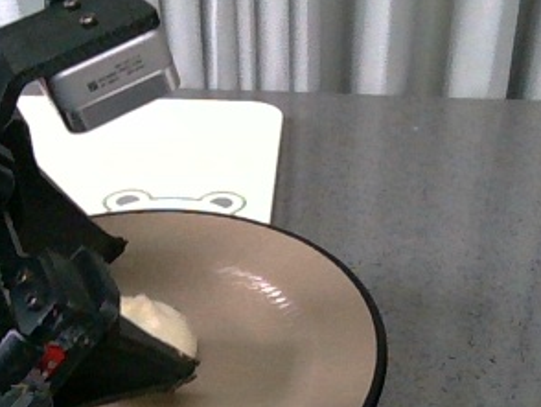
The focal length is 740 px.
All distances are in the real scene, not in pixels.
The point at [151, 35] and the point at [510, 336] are 257 millimetres apart.
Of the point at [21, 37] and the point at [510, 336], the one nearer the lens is the point at [21, 37].
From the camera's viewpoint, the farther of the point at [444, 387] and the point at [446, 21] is the point at [446, 21].
